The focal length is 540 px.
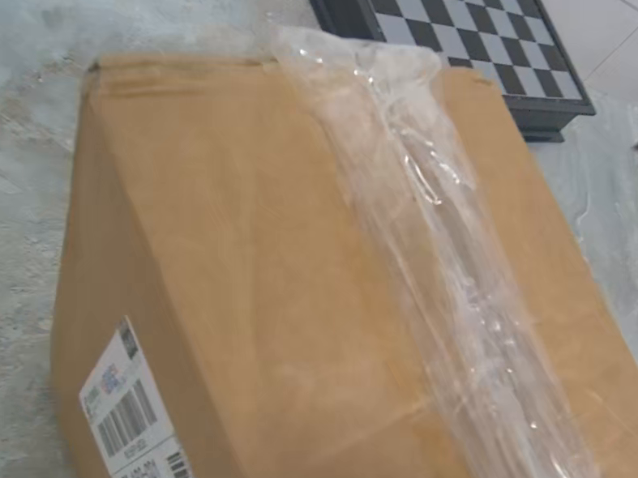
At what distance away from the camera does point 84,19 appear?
332 mm

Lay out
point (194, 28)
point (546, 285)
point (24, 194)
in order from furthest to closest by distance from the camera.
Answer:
point (194, 28), point (24, 194), point (546, 285)

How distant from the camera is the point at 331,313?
0.110 metres

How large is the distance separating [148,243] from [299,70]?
0.059 m

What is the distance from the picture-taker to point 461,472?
0.343 feet

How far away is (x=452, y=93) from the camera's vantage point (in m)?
0.165

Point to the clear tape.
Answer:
(458, 313)

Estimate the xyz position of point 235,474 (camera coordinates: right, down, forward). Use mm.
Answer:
(-15, 39, 90)

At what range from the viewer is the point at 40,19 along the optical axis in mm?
318

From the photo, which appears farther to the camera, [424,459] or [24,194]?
[24,194]

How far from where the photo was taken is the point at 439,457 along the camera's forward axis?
10.4 centimetres

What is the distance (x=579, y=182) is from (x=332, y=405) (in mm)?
496

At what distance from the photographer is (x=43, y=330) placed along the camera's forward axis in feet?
0.780

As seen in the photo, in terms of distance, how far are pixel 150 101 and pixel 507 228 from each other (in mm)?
94

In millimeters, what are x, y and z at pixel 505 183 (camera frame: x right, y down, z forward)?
(54, -14, 160)

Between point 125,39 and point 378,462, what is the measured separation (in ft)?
0.990

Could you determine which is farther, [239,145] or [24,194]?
[24,194]

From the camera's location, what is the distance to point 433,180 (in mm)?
140
